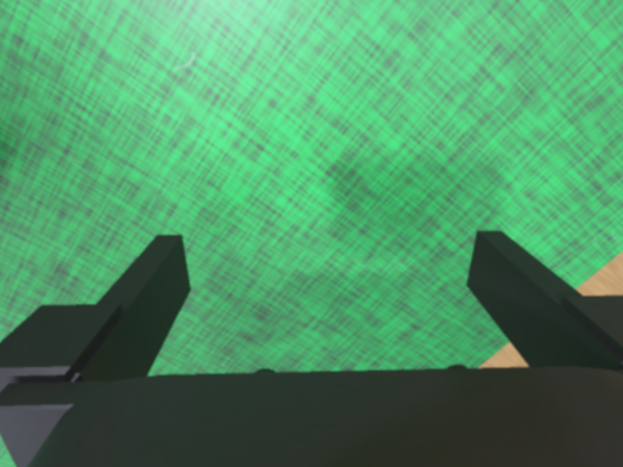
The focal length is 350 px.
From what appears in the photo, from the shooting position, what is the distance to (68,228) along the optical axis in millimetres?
157

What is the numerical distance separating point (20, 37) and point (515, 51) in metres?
0.19

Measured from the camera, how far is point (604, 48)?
0.13 m

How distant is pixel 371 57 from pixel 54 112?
127mm

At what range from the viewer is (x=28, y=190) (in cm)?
14.9

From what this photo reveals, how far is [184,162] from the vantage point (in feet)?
0.48

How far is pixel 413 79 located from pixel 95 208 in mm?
146

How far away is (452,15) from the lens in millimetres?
124

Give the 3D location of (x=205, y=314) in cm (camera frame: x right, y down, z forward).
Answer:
(-5.5, 4.1, 18.0)

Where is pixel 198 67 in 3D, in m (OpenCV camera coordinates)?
(-0.043, -0.064, 0.130)

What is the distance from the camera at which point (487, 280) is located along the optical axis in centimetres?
12.3

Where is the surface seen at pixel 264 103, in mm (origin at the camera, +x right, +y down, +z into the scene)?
(-19, -52, 136)

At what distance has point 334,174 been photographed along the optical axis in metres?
0.15

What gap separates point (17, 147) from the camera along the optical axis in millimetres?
141

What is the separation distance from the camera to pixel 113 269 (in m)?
0.17
